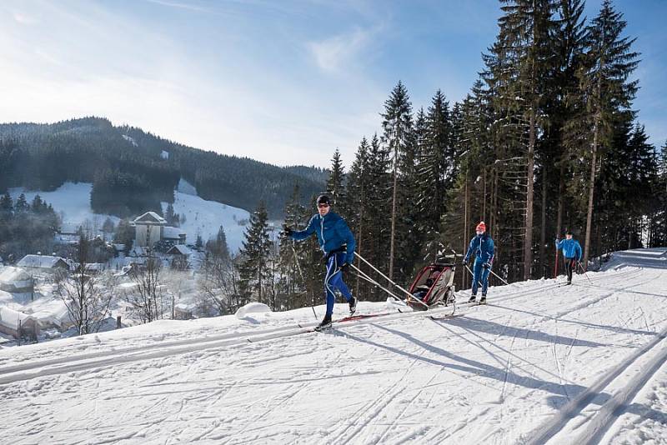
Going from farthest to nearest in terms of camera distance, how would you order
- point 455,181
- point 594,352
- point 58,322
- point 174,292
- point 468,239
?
point 174,292, point 58,322, point 455,181, point 468,239, point 594,352

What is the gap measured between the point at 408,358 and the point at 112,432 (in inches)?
134

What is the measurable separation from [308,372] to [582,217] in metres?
34.3

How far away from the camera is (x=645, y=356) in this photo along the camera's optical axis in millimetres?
5105

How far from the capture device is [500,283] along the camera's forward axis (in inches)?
1109

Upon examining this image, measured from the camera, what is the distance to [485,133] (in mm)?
24406

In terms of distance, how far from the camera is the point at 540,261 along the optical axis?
24.4m

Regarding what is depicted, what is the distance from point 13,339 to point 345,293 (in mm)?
51001

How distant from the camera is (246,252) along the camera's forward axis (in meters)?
35.0

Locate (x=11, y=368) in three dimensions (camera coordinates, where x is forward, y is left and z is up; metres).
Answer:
(3.94, 3.56, -1.62)

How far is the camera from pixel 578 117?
20781 mm

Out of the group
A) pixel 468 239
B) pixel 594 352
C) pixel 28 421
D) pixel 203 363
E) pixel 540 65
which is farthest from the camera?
pixel 468 239

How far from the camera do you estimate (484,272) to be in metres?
9.58

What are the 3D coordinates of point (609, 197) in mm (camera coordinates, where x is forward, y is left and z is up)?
(26734, -20752, 1909)

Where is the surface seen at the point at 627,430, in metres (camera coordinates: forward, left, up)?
(3.10, -2.56, -1.81)

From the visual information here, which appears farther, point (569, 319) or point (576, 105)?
point (576, 105)

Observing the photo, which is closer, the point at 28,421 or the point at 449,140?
the point at 28,421

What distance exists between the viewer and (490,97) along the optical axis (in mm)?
24766

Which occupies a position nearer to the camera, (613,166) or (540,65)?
(540,65)

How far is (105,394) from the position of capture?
3490mm

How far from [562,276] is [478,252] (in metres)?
11.1

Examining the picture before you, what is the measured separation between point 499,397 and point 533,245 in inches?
1106

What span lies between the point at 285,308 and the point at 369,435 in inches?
1487
